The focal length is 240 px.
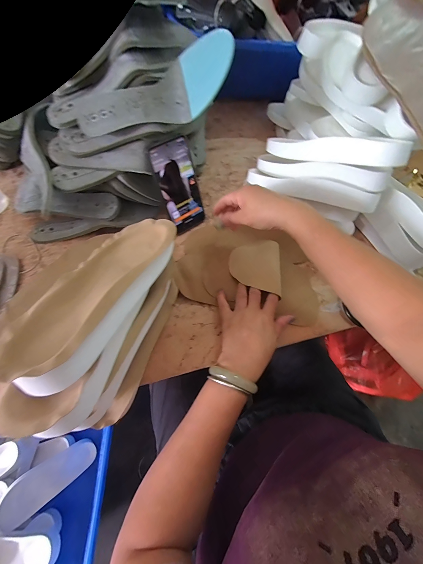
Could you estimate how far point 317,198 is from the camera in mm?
425

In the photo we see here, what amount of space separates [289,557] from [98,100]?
1.802ft

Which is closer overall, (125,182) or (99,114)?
(99,114)

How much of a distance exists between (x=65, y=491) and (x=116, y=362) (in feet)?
2.351

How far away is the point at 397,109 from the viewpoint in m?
0.358

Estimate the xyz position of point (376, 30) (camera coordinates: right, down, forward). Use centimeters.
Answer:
(26.1, -39.7, 37.2)

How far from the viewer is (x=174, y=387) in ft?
1.607

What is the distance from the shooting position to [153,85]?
357mm

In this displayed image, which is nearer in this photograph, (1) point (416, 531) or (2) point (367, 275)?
(1) point (416, 531)

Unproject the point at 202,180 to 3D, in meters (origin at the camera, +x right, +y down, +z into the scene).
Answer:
(-0.022, -0.240, 0.559)

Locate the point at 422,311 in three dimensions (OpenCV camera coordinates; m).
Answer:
(0.247, 0.034, 0.277)

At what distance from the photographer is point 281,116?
0.600m

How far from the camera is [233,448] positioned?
0.393 m

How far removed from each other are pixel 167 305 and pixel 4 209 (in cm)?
41.7

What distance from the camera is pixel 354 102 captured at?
0.396 meters

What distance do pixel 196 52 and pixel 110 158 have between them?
0.201 meters

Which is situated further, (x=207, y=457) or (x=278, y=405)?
(x=278, y=405)

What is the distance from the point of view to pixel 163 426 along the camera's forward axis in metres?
0.462

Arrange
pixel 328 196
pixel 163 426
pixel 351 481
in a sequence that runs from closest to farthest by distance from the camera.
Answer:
pixel 351 481, pixel 328 196, pixel 163 426

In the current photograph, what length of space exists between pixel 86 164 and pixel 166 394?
0.457 meters

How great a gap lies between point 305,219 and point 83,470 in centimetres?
90.4

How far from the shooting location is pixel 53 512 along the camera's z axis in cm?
63.1

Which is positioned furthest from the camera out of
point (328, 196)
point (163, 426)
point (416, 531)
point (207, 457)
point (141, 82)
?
point (163, 426)
